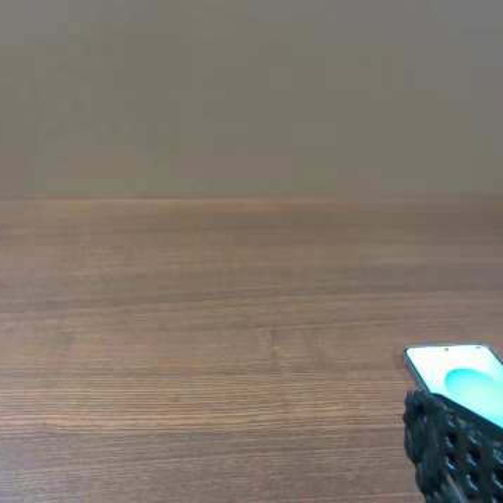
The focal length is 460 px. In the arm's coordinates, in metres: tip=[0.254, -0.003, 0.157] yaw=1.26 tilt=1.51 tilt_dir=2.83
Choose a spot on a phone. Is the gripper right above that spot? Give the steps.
Phone: pixel (458, 370)
Where the gripper would land: below the image
Offset right in the image ≈ 0.192 m
Offset up in the image ≈ 0.184 m
Image right, in the arm's axes = (cos(yaw), sin(yaw)) = (cos(1.26), sin(1.26)) = (0.306, 0.952)
Image up, in the arm's axes = (-sin(yaw), cos(yaw)) = (-0.952, 0.306)
Move = offset right * image right + offset up * image up = 0.192 * (0.306, 0.952) + 0.184 * (-0.952, 0.306) = (-0.116, 0.239) m
Target = tip + move = (0.254, -0.003) + (-0.116, 0.239) = (0.138, 0.236) m
Length of the move = sqrt((-0.116)^2 + 0.239^2) = 0.266 m
Lined up (within 0.02 m)? 0.266 >= 0.02, so no
